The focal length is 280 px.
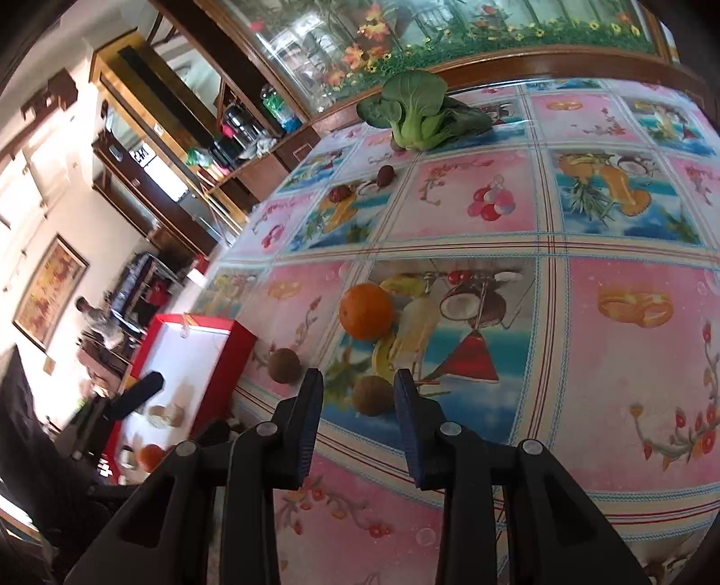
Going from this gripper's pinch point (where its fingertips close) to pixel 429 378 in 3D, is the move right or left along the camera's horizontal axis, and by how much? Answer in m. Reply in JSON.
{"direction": "right", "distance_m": 0.038}

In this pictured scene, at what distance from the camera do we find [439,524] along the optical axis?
93 millimetres

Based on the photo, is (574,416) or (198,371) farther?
(198,371)

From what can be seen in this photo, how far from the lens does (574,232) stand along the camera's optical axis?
135mm

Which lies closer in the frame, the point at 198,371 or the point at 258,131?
the point at 198,371

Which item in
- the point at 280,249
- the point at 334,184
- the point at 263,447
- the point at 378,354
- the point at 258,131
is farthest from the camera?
the point at 258,131

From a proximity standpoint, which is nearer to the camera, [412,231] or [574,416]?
[574,416]

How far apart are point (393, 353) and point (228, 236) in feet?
7.991

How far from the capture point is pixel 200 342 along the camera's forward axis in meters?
0.295

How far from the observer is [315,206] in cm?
35.6

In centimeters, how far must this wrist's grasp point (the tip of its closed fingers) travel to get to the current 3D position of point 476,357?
6.3

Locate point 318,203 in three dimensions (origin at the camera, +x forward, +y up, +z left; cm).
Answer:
(35.8, 13.8, 5.3)

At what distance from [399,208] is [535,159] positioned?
145mm

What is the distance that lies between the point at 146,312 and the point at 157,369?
13.509ft

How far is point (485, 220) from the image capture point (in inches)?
7.25

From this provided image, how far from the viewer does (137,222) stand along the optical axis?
3.479m

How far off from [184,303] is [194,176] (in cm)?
177.1

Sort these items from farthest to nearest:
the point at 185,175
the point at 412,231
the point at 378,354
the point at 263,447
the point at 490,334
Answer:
the point at 185,175
the point at 412,231
the point at 378,354
the point at 490,334
the point at 263,447

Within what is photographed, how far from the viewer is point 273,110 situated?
1.125 metres

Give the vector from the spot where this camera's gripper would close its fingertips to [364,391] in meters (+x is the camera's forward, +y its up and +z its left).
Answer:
(0.011, -0.009, -0.003)

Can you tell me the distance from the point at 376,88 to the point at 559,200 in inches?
45.48

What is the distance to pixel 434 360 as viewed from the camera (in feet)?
0.485

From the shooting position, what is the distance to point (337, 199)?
32.2 cm

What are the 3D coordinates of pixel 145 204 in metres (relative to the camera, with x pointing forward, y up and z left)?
(2.684, 1.315, 2.780)

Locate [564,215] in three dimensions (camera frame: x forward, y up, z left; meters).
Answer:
(0.146, 0.062, -0.145)

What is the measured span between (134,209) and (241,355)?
199.25 inches

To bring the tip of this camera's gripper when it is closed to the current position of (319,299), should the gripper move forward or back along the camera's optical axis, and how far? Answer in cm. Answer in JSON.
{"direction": "forward", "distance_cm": 10.5}
